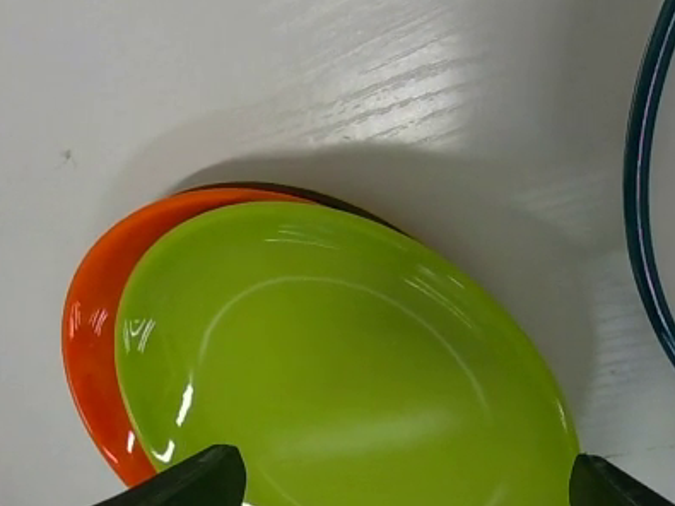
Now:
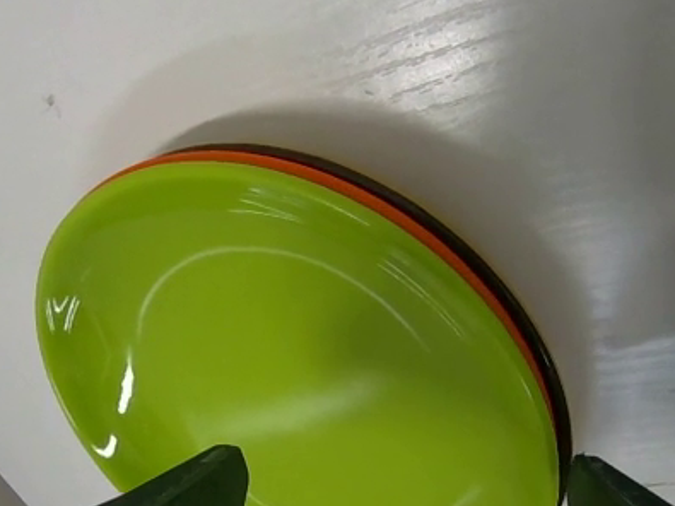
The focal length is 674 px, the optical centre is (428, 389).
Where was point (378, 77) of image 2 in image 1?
[353, 125]
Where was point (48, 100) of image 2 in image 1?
[65, 154]
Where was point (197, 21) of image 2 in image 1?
[200, 85]
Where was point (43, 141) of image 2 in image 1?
[60, 189]
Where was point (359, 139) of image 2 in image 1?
[340, 175]
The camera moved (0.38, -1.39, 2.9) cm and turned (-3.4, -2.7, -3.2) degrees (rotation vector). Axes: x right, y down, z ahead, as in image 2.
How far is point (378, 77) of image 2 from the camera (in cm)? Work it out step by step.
In image 1: (353, 125)
Lens distortion: small
Without the rotation = (353, 125) rotated by (3.4, 2.7, 3.2) degrees = (400, 76)
Shift in x = 400 − 378 = 22 px
Pixels from centre = 400 − 428 = -28 px
Depth = (focal length × move right − pixels from centre × move ahead) / shift = (674 × 0.38 − (-28) × 2.9) / 22 = (256.12 − (-81.2)) / 22 = 337.32 / 22 = 15.3 cm
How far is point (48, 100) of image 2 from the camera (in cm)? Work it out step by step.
In image 1: (65, 154)
Lens distortion: small
Without the rotation = (65, 154) rotated by (3.4, 2.7, 3.2) degrees = (112, 95)
Shift in x = 112 − 48 = 64 px
Pixels from centre = 112 − 428 = -316 px
Depth = (focal length × move right − pixels from centre × move ahead) / shift = (674 × 0.38 − (-316) × 2.9) / 64 = (256.12 − (-916.4)) / 64 = 1172.52 / 64 = 18.3 cm
